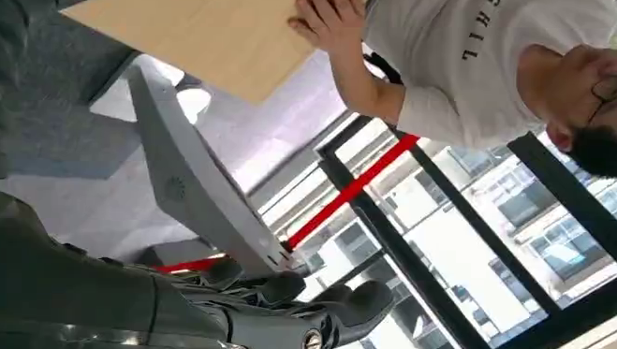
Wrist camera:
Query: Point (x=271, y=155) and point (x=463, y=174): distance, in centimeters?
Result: 165.3 cm
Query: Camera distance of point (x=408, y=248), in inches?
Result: 134.5 in
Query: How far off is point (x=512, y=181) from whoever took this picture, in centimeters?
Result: 342.9 cm
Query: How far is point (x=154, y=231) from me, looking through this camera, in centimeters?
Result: 292.6 cm
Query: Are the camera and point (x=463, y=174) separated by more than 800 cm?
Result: no
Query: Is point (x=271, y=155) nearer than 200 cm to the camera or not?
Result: no
